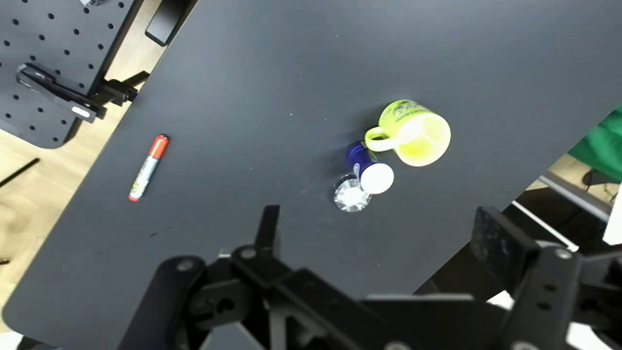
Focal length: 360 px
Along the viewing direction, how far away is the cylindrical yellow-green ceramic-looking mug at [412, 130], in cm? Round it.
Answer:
58 cm
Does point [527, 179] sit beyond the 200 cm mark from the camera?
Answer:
no
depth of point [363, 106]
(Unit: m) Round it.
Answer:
0.62 m
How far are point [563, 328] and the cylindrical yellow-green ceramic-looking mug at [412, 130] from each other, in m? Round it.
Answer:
0.53 m
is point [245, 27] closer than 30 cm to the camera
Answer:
no
